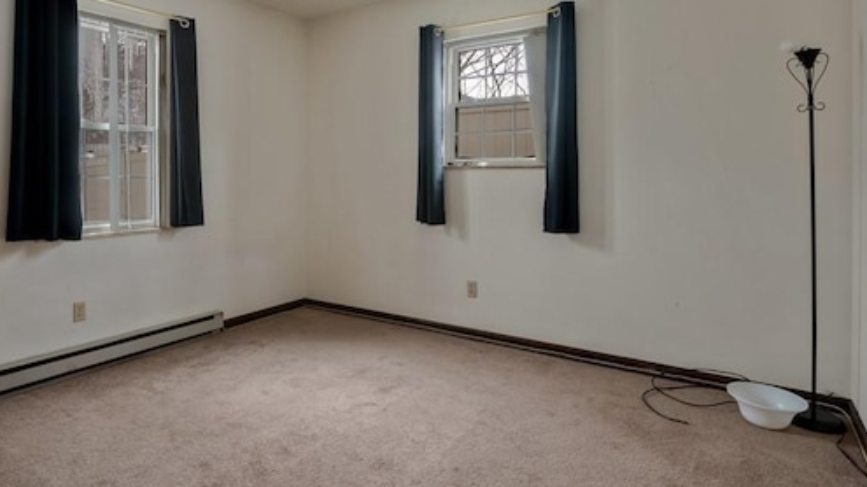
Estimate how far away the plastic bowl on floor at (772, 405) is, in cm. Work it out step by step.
Opposite edges: (726, 386), (807, 408)
True size ~ 40.7 cm
Size in pixels = sqrt((807 - 726)**2 + (408 - 386)**2) = 84 px
Focal length ~ 550 px
Distance from the camera = focal length * true size / size in pixels = 550 * 40.7 / 84 = 266.5 cm
